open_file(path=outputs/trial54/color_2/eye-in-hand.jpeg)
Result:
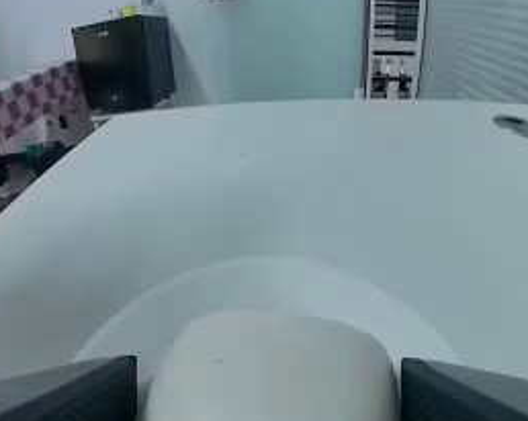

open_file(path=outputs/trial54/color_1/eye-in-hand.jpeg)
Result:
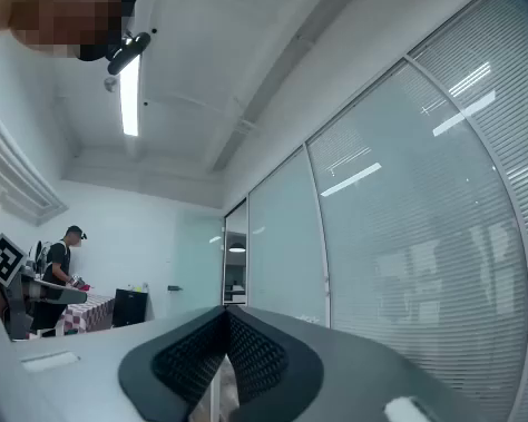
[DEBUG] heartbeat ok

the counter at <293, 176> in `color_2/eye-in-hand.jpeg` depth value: 227 millimeters
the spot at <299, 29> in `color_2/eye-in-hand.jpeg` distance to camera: 1631 millimeters
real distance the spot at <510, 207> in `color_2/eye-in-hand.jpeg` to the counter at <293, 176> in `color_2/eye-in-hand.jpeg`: 155 millimeters
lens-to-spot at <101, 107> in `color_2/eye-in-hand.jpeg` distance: 1666 millimeters
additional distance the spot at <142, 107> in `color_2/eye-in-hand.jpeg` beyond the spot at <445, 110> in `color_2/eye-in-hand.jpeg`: 1331 millimeters
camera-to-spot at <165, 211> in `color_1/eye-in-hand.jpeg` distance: 2514 millimeters
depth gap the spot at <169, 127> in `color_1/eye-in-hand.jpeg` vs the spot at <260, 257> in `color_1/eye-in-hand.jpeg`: 536 millimeters
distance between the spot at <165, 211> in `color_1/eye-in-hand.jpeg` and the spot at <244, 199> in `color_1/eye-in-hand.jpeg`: 1370 millimeters
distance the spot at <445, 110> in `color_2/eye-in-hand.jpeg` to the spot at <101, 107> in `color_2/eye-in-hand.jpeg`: 1854 millimeters
